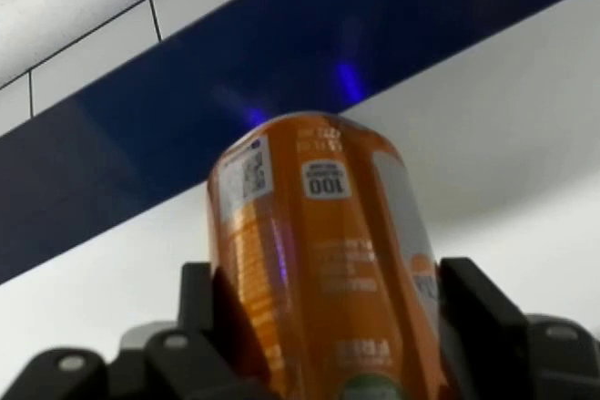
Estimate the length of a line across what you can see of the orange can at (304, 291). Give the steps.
Real size ≈ 4.8 cm
Edge pixels: (225, 310), (433, 263)
Apparent size = √((433 − 225)² + (310 − 263)²) = 213 px
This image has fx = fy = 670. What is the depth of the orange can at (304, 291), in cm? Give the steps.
Depth = focal length × real size ÷ apparent size = 670 × 4.8 ÷ 213 = 15.1 cm
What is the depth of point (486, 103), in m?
0.20
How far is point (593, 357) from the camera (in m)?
0.12
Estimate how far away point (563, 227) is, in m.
0.26
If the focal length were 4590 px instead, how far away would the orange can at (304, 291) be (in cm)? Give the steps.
Depth = focal length × real size ÷ apparent size = 4590 × 4.8 ÷ 213 = 103.4 cm
